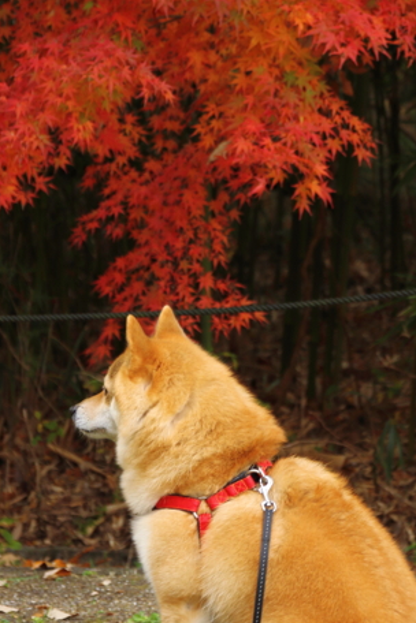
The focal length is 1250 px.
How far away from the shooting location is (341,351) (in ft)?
23.1

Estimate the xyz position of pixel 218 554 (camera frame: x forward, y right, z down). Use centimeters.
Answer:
(311, 3, 59)

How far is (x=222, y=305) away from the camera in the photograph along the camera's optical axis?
5.66 metres

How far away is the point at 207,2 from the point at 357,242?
443 centimetres

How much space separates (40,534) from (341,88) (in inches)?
107

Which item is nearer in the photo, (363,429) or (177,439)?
(177,439)

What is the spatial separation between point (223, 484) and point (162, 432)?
8.3 inches

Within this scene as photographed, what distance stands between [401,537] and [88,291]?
2128mm

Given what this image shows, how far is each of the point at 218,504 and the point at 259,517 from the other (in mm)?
116

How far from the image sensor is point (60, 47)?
450 cm

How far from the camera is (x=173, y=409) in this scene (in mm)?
3286

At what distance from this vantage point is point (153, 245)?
5345mm

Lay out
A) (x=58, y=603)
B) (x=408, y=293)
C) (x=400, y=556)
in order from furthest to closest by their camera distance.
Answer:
(x=58, y=603)
(x=408, y=293)
(x=400, y=556)

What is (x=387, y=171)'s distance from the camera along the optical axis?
26.9 ft

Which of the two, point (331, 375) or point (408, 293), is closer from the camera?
point (408, 293)

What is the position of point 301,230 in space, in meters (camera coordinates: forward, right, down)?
(7.18, 0.54, -0.47)

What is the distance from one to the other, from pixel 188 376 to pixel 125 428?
22 cm

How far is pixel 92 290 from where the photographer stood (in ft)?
22.2

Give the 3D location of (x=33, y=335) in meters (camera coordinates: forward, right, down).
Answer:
(6.76, -0.93, 0.12)

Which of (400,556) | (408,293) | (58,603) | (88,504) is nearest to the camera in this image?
(400,556)

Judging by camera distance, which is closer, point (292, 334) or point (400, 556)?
point (400, 556)

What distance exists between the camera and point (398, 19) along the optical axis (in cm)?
455

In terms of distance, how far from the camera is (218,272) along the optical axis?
22.9ft
